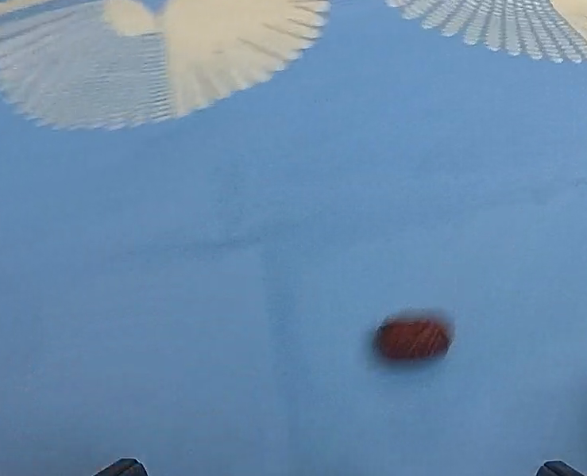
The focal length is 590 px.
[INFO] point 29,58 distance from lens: 42.7 centimetres
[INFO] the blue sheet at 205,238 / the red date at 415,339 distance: 12.5 centimetres
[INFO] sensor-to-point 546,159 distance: 32.1 centimetres
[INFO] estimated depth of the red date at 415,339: 24.7 centimetres
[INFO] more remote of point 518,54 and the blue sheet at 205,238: point 518,54
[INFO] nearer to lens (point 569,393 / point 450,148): point 569,393
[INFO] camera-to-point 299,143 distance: 34.6 centimetres
